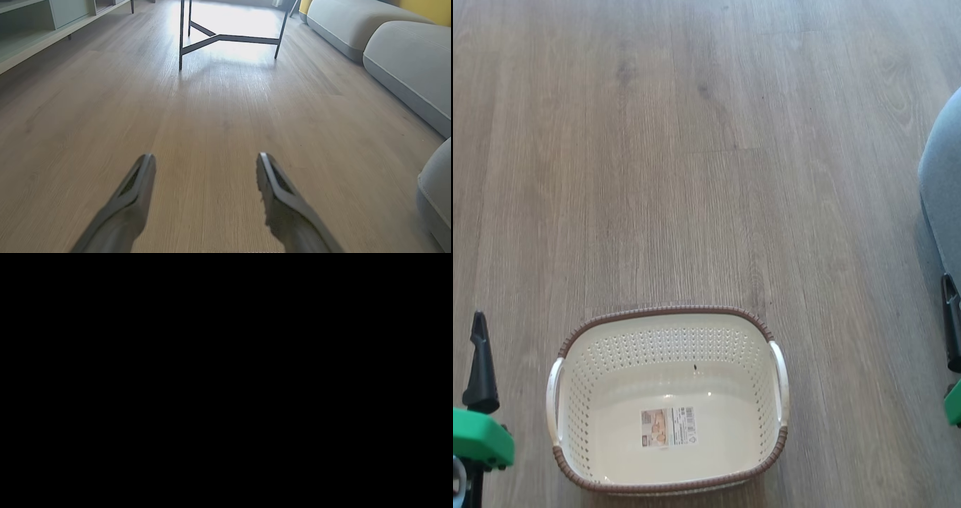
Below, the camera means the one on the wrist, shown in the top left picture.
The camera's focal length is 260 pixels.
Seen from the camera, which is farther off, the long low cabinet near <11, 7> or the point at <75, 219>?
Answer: the long low cabinet near <11, 7>
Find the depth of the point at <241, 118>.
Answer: 1064 mm
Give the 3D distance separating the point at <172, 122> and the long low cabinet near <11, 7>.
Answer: 766 mm
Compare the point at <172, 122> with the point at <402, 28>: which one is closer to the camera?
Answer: the point at <172, 122>
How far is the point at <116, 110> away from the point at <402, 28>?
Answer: 1484 mm
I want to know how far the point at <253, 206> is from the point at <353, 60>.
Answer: 1512 mm
